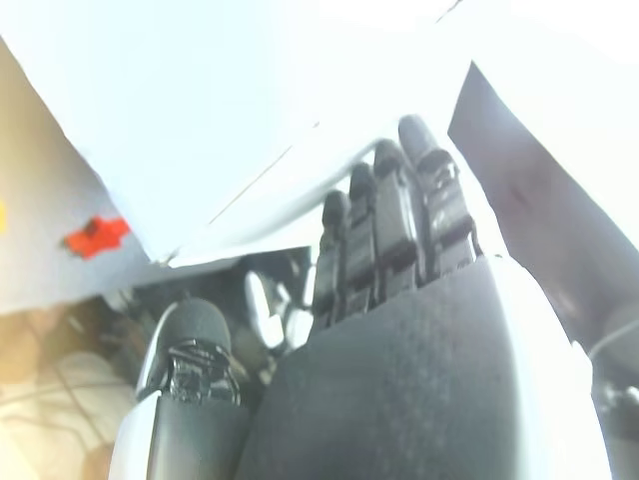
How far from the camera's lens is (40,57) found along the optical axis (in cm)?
12.2

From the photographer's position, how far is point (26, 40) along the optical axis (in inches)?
4.83

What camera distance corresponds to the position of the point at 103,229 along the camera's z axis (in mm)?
350

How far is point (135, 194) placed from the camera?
0.386 feet

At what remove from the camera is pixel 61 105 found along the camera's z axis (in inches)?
4.77

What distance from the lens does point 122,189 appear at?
11.9 cm

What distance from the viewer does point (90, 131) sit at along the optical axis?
4.70 inches
